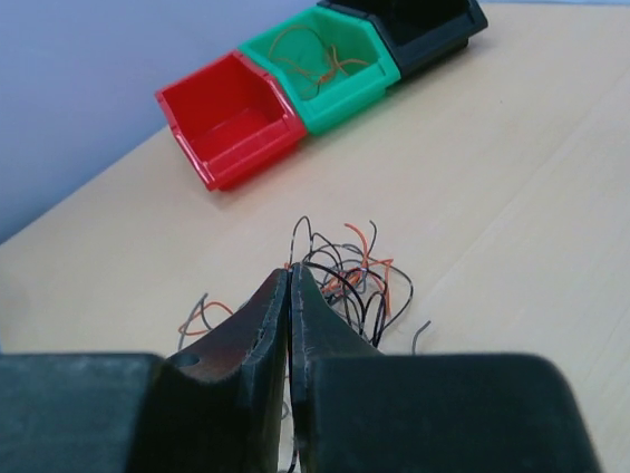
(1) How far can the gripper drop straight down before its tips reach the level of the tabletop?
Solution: around 154 mm
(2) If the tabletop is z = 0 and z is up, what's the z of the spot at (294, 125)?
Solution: around 37 mm
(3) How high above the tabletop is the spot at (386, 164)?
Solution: around 0 mm
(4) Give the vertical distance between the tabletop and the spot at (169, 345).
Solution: around 0 mm
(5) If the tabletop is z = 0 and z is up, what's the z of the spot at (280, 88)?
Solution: around 68 mm
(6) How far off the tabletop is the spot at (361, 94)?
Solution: around 30 mm
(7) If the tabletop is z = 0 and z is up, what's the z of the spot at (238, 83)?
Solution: around 43 mm
